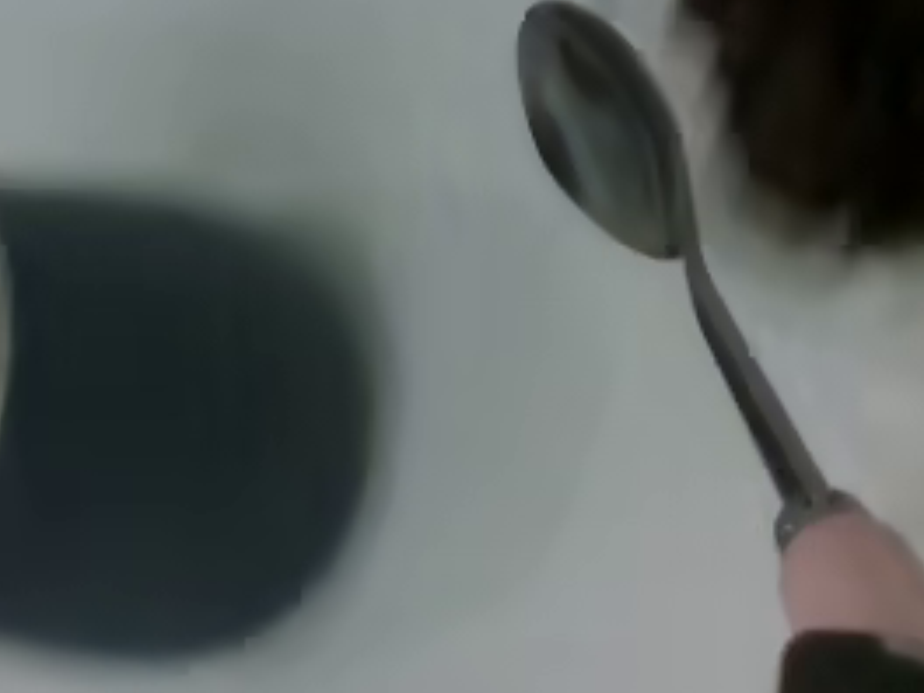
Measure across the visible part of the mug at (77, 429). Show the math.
True size ≈ 8.3 cm
Opposite edges: (47, 645), (111, 198)
Size in pixels = √((111 - 47)² + (645 - 198)²) = 452 px
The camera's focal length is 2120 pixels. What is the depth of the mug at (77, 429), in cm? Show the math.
Distance from the camera = focal length × true size / size in pixels = 2120 × 8.3 / 452 = 38.9 cm
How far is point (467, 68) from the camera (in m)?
0.41
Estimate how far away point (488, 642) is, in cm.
38.1
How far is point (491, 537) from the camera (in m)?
0.38
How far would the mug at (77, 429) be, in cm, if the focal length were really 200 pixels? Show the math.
Distance from the camera = focal length × true size / size in pixels = 200 × 8.3 / 452 = 3.7 cm
